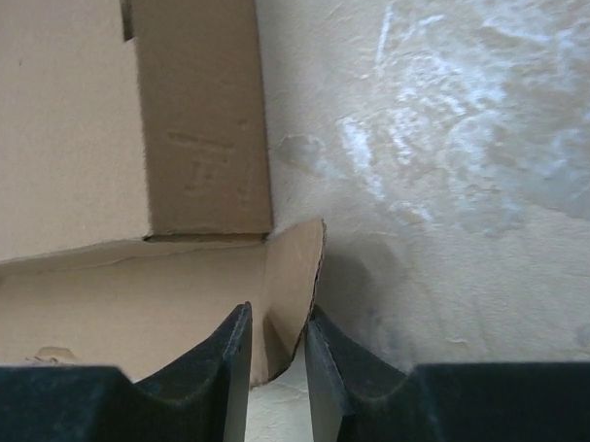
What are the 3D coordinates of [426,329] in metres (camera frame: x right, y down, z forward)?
(0.044, 0.036, 0.141)

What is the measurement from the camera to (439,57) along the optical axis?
14.0cm

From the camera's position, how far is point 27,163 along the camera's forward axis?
0.527ft

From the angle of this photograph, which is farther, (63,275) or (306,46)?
(63,275)

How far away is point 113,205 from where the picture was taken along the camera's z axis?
13.1cm

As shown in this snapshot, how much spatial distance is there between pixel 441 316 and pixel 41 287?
0.238m

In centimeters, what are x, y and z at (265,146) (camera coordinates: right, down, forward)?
(-1.2, -3.1, 17.4)

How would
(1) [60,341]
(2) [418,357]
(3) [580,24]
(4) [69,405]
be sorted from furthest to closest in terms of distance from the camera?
1. (1) [60,341]
2. (2) [418,357]
3. (3) [580,24]
4. (4) [69,405]

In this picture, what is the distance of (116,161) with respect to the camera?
0.429 feet

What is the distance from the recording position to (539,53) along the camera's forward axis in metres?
0.125

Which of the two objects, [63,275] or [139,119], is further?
[63,275]

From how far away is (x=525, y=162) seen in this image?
4.98 inches

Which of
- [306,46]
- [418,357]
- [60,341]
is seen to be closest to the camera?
[418,357]

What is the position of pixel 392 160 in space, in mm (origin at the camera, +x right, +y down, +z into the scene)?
(34, -21, 148)

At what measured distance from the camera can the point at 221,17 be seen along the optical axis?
16.1cm

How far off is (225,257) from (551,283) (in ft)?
0.391

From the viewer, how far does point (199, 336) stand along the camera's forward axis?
0.183m

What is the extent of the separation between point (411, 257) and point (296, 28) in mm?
101

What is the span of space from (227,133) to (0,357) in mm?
230

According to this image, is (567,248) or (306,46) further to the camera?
(306,46)

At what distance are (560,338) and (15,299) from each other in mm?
303

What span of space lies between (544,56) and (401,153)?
49mm

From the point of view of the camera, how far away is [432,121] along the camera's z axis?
0.463 ft
